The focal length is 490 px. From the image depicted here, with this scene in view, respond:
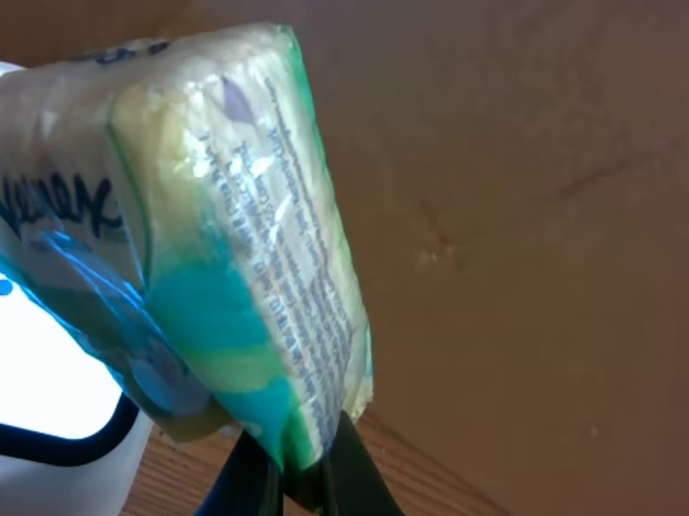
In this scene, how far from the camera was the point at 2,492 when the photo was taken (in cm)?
10.4

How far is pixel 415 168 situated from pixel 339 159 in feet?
0.100

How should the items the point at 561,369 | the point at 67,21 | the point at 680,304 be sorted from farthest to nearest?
the point at 561,369, the point at 680,304, the point at 67,21

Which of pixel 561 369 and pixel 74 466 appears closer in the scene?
pixel 74 466

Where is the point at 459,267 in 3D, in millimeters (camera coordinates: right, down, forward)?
(54, 4, 236)

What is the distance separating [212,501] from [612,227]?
204mm

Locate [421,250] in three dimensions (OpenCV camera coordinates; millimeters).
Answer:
(35, -4, 231)

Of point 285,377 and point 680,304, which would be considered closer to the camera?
point 285,377

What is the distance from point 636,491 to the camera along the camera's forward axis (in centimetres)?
39.3

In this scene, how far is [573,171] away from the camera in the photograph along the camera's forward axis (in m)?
0.195

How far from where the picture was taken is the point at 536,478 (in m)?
0.395

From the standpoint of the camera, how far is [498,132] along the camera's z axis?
185 millimetres

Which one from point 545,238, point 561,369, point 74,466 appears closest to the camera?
point 74,466

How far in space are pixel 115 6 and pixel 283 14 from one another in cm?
5.9

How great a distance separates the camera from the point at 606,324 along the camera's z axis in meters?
0.256

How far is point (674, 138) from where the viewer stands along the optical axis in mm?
182

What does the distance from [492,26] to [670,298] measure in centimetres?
16.2

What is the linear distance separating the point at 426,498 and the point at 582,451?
0.117 m

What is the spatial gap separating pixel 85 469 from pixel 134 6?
14.6cm

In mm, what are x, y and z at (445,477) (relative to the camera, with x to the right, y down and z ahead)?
(73, 159, 362)

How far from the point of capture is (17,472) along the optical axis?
0.349 feet

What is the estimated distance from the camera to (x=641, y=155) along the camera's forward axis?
18.8 cm

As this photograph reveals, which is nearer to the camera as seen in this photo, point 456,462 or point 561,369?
point 561,369
